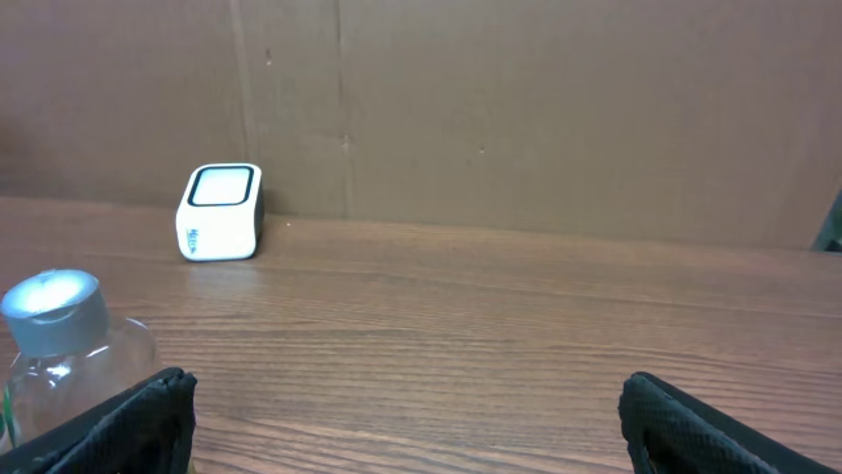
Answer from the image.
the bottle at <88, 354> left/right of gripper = Left
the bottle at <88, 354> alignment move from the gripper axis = 0.14 metres to the left, 0.05 metres down
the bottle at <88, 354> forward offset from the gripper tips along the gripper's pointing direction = 0.07 metres
